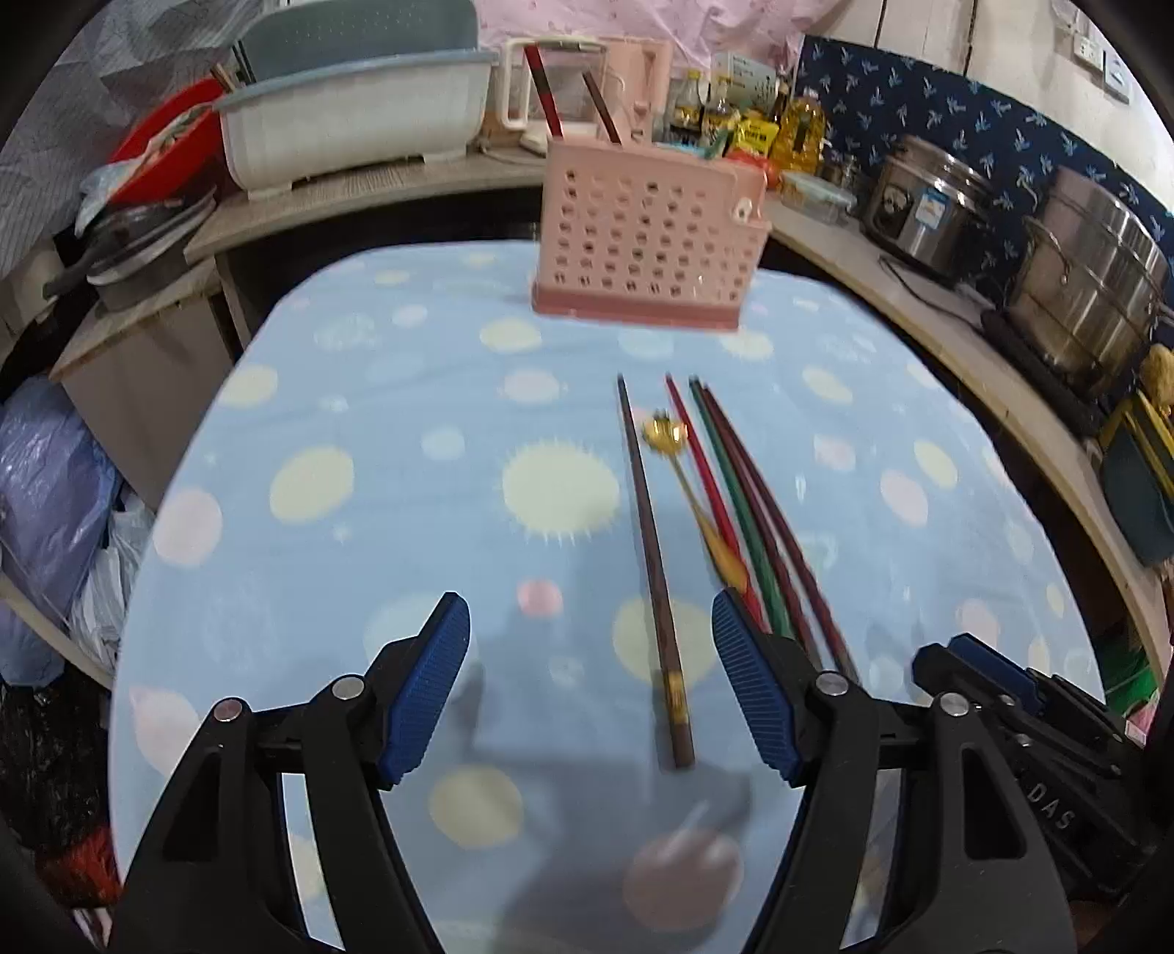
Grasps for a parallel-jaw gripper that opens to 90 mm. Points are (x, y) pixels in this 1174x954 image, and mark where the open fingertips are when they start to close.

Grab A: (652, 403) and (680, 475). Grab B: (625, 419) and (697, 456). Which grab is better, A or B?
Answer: A

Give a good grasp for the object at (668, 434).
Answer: [[660, 408], [665, 468]]

